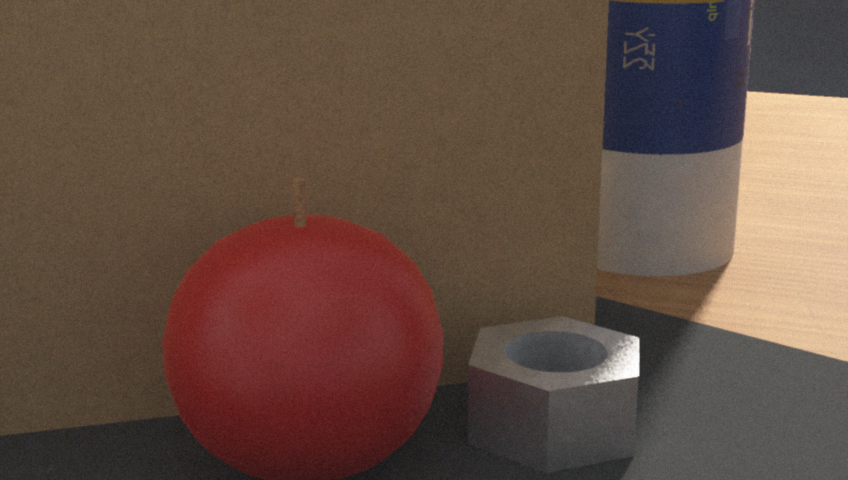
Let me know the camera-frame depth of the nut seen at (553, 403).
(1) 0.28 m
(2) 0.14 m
(1)
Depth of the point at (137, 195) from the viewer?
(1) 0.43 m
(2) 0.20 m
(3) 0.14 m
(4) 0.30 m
(4)
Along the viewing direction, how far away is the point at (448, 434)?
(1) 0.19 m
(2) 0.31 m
(2)
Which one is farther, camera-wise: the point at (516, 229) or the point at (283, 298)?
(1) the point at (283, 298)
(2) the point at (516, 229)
(2)
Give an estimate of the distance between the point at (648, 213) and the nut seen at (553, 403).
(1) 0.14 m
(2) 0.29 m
(1)
